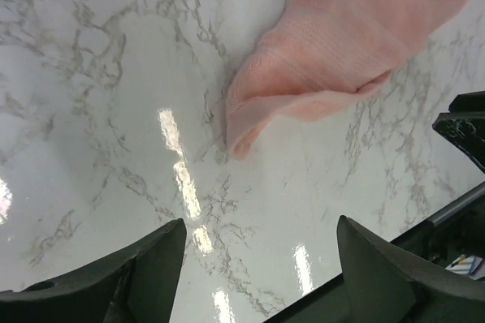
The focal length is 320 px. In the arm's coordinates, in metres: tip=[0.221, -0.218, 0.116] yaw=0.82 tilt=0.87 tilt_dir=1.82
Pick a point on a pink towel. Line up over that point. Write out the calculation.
Pink towel: pixel (336, 44)
Going straight down, the gripper lands at: (185, 191)
Gap right in the image ≈ 0.111 m
Gap up in the image ≈ 0.109 m
Image right, in the arm's axes = (cos(yaw), sin(yaw)) = (cos(0.82), sin(0.82)) = (0.682, 0.731)
Image up, in the arm's axes = (-sin(yaw), cos(yaw)) = (-0.731, 0.682)
Move = gap right × image right + gap up × image up = 0.111 × (0.682, 0.731) + 0.109 × (-0.731, 0.682) = (-0.004, 0.155) m
Goal = tip + move = (0.221, -0.218) + (-0.004, 0.155) = (0.217, -0.063) m
Length of the move = √((-0.004)² + 0.155²) = 0.155 m
Lined up to begin with (within 0.02 m)? 0.155 ≥ 0.02, so no
